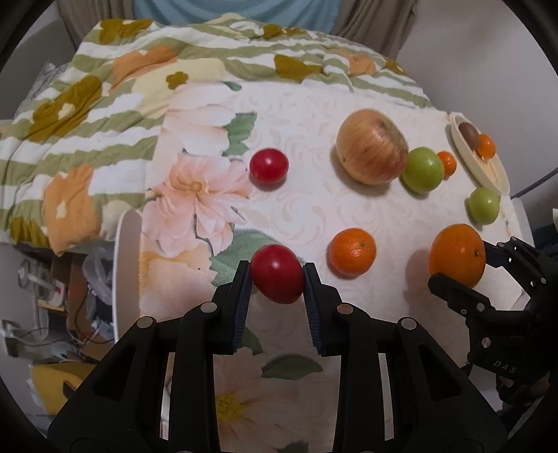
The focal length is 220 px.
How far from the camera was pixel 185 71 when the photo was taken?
474 mm

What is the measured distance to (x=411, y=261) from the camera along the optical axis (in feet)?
0.571

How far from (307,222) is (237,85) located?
0.669ft

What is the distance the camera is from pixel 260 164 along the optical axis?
0.541 ft

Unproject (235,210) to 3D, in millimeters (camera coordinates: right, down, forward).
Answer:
(-33, -2, 169)

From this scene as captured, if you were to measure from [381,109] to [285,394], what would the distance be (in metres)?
0.368

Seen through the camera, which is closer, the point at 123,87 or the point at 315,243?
the point at 315,243

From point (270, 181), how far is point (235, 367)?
145 mm

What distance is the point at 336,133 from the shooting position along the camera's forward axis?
0.228 metres

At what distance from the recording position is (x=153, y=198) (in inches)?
6.14

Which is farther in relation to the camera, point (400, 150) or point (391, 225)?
point (391, 225)

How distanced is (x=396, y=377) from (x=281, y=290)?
0.221 feet

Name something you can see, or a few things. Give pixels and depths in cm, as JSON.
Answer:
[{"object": "floral tablecloth", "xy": [313, 209], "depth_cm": 18.1}, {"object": "small red fruit", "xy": [277, 281], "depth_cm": 10.0}]

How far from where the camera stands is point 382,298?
15.6cm

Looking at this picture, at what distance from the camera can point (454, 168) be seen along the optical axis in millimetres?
218

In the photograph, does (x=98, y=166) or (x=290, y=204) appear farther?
(x=98, y=166)

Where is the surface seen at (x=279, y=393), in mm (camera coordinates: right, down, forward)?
(1, 129, 114)

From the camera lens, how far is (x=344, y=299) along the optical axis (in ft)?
0.499
